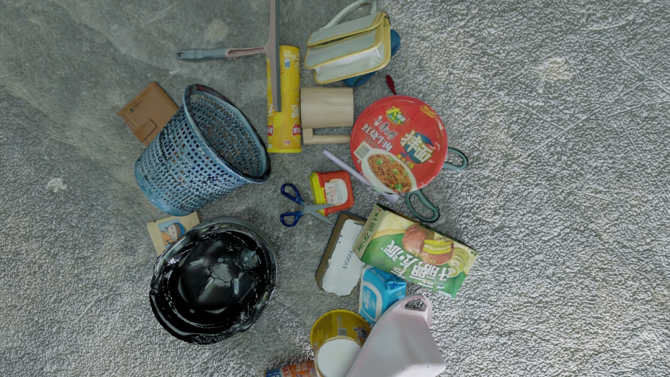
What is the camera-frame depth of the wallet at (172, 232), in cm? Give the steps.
Opposite edges: (151, 238), (200, 220)
Actual size parallel to the image plane ≈ 11.3 cm
Size in the image = √((200 − 151)² + (238 − 220)²) = 52 px
Focal length ≈ 480 px
Distance from the camera = focal length × actual size / size in the image = 480 × 11.3 / 52 = 104.3 cm
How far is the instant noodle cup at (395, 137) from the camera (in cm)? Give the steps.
Opposite edges: (350, 144), (447, 144)
Actual size parallel to the image plane ≈ 19.7 cm
Size in the image = 447 − 350 = 97 px
Distance from the camera = focal length × actual size / size in the image = 480 × 19.7 / 97 = 97.5 cm
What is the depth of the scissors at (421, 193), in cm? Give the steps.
Opposite edges: (454, 147), (416, 218)
Actual size parallel to the image plane ≈ 16.9 cm
Size in the image = √((454 − 416)² + (218 − 147)²) = 81 px
Distance from the camera = focal length × actual size / size in the image = 480 × 16.9 / 81 = 100.1 cm
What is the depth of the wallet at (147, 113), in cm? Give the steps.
Opposite edges: (131, 130), (170, 96)
Actual size parallel to the image plane ≈ 10.8 cm
Size in the image = √((170 − 131)² + (130 − 96)²) = 52 px
Distance from the camera = focal length × actual size / size in the image = 480 × 10.8 / 52 = 99.7 cm
